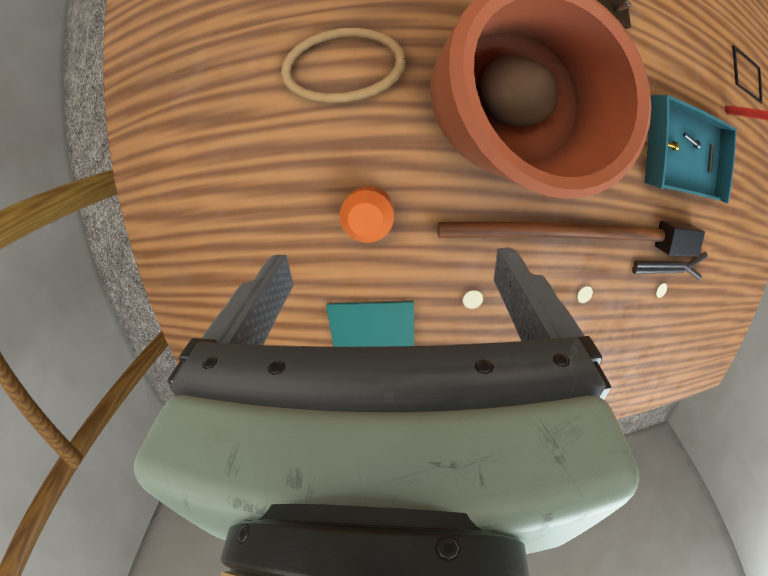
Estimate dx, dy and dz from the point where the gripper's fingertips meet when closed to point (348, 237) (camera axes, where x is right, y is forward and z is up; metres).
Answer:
(-0.048, 0.218, 0.051)

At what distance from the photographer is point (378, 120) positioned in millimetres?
315

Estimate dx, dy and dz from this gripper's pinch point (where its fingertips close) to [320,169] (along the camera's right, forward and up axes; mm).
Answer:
(-78, 180, 127)

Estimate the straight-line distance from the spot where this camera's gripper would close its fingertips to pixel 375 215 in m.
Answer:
0.171

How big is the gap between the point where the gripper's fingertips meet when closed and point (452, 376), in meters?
0.101

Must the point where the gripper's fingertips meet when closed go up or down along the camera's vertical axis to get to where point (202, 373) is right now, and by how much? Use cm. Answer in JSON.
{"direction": "down", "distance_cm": 3.4}

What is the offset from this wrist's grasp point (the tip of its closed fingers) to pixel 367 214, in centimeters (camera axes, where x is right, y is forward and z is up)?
(-2.1, 15.7, 6.6)

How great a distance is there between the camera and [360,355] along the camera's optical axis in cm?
7.6

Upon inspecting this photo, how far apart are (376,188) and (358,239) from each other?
0.203ft

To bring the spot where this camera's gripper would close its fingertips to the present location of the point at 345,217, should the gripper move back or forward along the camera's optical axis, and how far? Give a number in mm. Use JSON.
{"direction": "forward", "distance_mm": 163}

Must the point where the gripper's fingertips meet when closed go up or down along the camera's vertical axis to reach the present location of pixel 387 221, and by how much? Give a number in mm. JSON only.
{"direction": "up", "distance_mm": 60}

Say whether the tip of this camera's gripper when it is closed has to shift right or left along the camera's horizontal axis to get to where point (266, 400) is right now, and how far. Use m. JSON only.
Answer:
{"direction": "left", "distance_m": 0.030}

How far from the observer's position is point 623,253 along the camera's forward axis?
1.215 feet

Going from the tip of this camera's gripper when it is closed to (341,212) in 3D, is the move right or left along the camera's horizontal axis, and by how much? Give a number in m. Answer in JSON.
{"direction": "left", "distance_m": 0.050}

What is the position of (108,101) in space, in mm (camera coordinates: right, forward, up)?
(-420, 281, 284)

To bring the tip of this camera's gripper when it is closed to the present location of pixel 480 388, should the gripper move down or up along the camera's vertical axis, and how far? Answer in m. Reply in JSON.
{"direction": "down", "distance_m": 0.033}

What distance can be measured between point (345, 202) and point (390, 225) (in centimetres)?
5.5

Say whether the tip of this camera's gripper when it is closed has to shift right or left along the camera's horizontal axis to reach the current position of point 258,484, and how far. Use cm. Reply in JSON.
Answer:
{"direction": "left", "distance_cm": 2.7}

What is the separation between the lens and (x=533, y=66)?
0.230 metres

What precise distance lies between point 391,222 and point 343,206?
55mm
